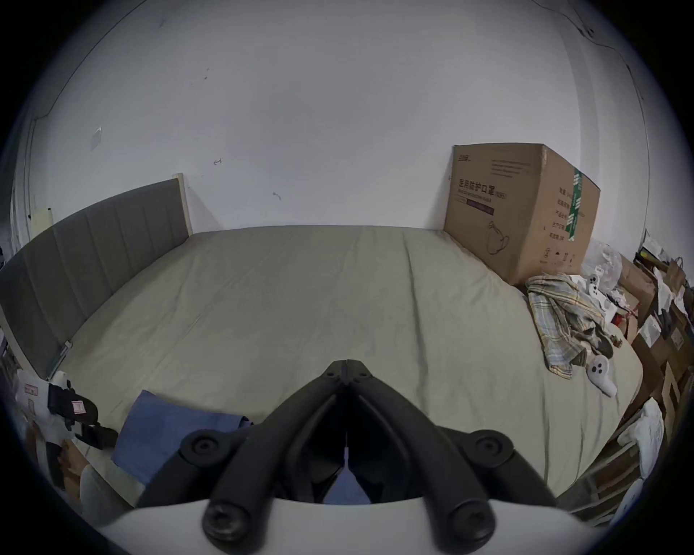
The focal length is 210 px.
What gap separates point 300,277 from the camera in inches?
22.34

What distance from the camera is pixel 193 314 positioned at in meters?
0.402

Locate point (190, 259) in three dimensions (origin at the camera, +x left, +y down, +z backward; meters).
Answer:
(0.626, -0.074, -0.669)

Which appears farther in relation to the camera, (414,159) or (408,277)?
(414,159)

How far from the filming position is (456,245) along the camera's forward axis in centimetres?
86.0

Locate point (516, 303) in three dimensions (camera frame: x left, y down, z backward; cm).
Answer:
(-50.2, 7.6, -46.9)

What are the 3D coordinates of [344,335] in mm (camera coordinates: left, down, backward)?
(4, 109, -382)

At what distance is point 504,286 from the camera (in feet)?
1.808

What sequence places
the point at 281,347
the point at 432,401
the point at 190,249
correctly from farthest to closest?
the point at 190,249, the point at 281,347, the point at 432,401

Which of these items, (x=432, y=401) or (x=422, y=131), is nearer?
(x=432, y=401)

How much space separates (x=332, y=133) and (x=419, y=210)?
0.602 m

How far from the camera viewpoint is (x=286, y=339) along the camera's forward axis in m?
0.366

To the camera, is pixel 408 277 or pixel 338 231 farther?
pixel 338 231

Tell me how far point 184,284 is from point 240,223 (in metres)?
0.605

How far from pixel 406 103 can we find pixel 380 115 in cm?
15.7

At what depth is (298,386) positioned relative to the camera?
28.2 cm

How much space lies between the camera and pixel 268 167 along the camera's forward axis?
887 millimetres

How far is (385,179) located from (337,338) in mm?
866

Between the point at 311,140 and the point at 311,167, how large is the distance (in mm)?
136

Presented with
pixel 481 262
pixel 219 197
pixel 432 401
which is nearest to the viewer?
pixel 432 401

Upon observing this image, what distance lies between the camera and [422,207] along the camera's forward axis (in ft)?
3.371

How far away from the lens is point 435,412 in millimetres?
239

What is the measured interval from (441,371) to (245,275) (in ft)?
1.831
